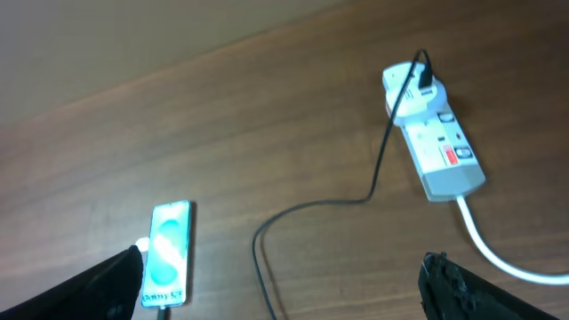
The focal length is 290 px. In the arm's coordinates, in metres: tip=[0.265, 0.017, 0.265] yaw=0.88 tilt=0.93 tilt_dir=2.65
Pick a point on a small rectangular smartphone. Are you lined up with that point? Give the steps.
Small rectangular smartphone: at (164, 280)
Spot straight below the gripper: (343, 296)
Error right in the picture ~ -0.243 m
Error up in the picture ~ 0.019 m
Picture right, in the arm's axes = (cos(yaw), sin(yaw)) = (cos(0.88), sin(0.88)) = (0.637, 0.771)
Picture up, in the arm's axes = (-sin(yaw), cos(yaw)) = (-0.771, 0.637)
Move = error right * picture right + error up * picture up = -0.243 * (0.637, 0.771) + 0.019 * (-0.771, 0.637) = (-0.169, -0.175) m
Goal = tip + move = (0.265, 0.017) + (-0.169, -0.175) = (0.096, -0.158) m
Distance to move = sqrt((-0.169)**2 + (-0.175)**2) = 0.243 m
Lined up (within 0.02 m)? 0.243 >= 0.02, so no
